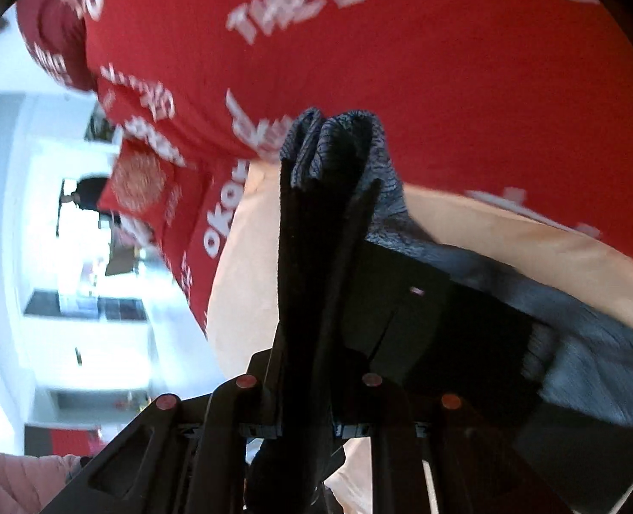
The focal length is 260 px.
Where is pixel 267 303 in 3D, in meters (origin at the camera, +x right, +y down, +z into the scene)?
(-0.080, 0.075, 0.418)

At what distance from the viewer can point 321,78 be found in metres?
0.20

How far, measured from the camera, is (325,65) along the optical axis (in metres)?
0.18

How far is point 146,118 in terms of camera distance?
633mm

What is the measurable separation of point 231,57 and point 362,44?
6.50 inches

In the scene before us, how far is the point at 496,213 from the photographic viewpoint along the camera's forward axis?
22.7 cm

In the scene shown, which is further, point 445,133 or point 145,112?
point 145,112

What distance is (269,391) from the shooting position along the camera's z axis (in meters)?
0.08

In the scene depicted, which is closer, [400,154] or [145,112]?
[400,154]

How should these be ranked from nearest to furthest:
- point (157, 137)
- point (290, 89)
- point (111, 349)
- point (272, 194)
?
point (290, 89), point (272, 194), point (157, 137), point (111, 349)

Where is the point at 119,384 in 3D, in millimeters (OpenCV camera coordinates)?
(-2898, 1880, 2752)

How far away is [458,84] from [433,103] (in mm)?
30

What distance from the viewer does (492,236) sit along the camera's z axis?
227mm

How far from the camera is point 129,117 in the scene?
2.219ft

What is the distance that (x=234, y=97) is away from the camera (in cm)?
30.0

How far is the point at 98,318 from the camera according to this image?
9.300 ft

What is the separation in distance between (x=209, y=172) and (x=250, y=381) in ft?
2.73

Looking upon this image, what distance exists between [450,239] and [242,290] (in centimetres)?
36.4

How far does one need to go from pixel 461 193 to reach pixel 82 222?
4304 mm

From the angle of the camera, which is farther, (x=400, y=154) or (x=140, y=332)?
(x=140, y=332)

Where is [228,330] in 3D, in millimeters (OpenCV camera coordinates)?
(-177, 147, 496)

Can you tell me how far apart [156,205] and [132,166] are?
0.790 feet

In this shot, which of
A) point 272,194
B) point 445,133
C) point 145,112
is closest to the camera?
point 445,133
